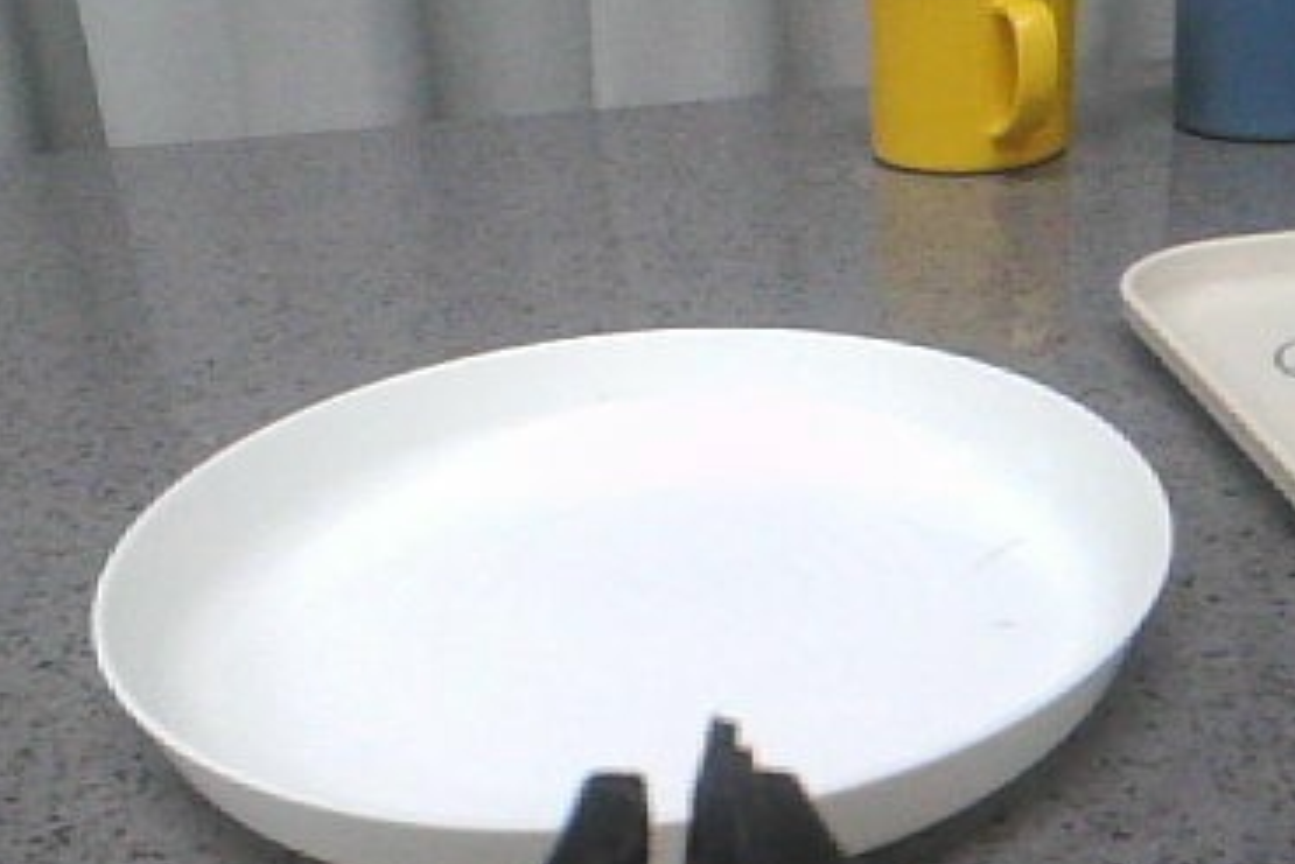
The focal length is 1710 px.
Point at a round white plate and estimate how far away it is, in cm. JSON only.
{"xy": [481, 582], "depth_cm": 32.8}
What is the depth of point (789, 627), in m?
0.302
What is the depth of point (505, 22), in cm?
69.9
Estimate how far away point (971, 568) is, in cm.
31.7
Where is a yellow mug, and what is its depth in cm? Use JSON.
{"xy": [971, 5], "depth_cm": 54.2}
